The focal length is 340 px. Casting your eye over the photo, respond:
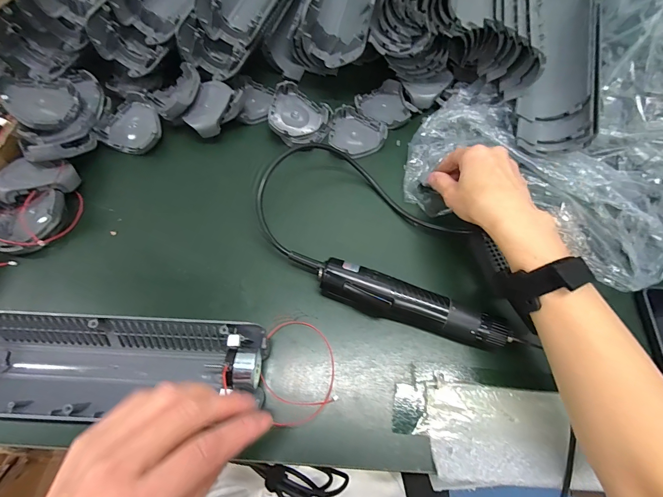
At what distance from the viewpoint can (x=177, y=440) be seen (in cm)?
19.9

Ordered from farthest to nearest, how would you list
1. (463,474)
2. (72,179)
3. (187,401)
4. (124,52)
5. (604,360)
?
1. (124,52)
2. (72,179)
3. (463,474)
4. (604,360)
5. (187,401)

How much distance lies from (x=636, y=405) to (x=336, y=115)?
438 millimetres

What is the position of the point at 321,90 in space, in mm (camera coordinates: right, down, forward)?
(-16, -238, 508)

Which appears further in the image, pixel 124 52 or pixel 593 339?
pixel 124 52

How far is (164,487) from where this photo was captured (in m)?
0.18

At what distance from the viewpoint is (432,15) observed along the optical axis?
41.1 cm

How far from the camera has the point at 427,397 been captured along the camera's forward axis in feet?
1.10

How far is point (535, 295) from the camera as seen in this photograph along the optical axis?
282mm

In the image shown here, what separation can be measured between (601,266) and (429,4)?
36.0 cm

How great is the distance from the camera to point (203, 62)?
0.47 meters

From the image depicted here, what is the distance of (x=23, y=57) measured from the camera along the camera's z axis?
1.531ft

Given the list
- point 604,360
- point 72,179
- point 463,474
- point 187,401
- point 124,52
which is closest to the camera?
point 187,401

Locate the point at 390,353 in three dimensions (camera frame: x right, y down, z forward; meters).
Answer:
(0.062, 0.110, 0.353)

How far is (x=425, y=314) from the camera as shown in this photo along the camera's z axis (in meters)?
0.34

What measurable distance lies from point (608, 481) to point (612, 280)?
0.21m

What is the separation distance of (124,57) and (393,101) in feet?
1.26

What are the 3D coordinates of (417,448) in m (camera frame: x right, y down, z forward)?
(0.081, 0.190, 0.319)

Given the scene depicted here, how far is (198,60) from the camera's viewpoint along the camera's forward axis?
0.47 metres

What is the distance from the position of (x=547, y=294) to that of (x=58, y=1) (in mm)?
656

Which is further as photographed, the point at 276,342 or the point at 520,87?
the point at 520,87

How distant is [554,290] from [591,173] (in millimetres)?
248

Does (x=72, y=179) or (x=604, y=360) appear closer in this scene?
(x=604, y=360)
